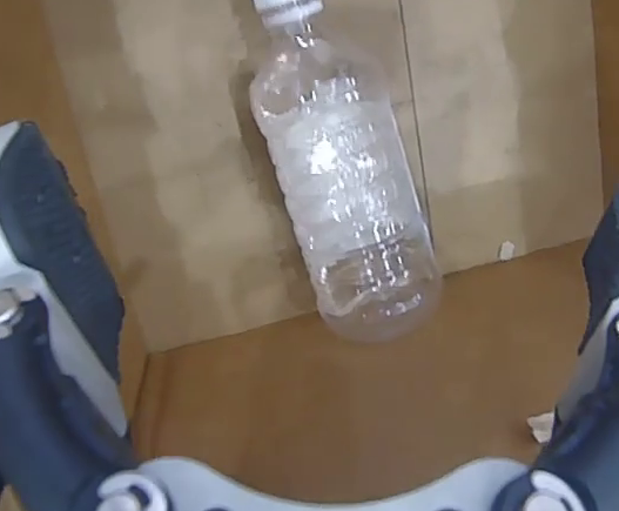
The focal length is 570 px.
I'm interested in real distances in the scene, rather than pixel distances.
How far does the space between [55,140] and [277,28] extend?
0.114m

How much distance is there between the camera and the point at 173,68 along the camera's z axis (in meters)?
0.281

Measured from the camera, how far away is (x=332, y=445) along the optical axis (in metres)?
0.247

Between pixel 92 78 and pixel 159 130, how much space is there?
4.2 centimetres

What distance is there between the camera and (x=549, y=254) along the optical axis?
1.138ft

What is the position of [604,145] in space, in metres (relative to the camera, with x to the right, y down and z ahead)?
(0.179, -0.065, 0.324)

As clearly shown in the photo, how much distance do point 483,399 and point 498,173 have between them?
0.139 meters

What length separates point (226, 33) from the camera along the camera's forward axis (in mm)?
277

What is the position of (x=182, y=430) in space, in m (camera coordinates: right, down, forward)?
(-0.056, 0.077, 0.270)

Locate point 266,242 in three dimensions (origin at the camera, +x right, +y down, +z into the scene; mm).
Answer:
(-24, -8, 323)

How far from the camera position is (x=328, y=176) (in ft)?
0.884

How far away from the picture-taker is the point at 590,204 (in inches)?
13.55

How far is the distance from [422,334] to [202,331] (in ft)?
0.405

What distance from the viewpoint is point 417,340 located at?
0.299 m

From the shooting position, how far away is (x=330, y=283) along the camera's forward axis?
0.284m

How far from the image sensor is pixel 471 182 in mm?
327
